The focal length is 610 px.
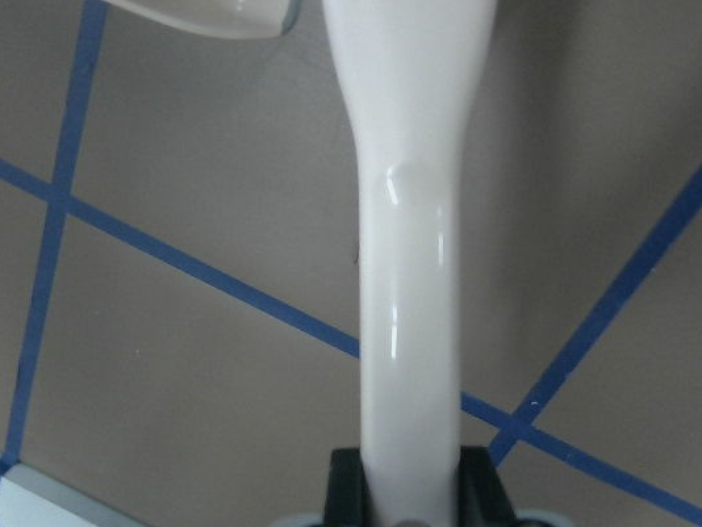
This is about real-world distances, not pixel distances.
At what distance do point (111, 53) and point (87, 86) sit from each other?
0.02m

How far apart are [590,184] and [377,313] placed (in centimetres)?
12.7

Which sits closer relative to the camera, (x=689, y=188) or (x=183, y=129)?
(x=689, y=188)

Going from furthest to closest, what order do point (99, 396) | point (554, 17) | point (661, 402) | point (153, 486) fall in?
1. point (153, 486)
2. point (99, 396)
3. point (661, 402)
4. point (554, 17)

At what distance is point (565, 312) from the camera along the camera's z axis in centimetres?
24.9

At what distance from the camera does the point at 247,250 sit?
27.3 cm

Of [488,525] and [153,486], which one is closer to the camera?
[488,525]

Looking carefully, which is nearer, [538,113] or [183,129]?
[538,113]

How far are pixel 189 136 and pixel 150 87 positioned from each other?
0.080 ft

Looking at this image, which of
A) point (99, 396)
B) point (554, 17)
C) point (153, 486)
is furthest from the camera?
point (153, 486)

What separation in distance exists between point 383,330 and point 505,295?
0.417 feet

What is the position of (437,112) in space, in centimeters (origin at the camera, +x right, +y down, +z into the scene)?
(1.9, -3.3, 13.4)

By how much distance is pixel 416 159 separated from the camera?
13.4 centimetres

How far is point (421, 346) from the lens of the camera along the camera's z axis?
13.7cm

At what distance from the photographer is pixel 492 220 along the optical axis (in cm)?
24.0

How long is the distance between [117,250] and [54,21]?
0.332 ft

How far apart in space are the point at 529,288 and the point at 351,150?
0.09m

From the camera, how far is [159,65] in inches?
9.70

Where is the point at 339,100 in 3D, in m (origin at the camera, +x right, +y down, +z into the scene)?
(-0.004, -0.063, 0.235)

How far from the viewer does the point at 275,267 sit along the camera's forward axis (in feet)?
0.90

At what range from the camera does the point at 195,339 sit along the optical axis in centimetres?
30.1

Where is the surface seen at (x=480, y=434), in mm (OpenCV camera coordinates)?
(61, 81, 285)

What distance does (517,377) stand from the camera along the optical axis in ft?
0.88
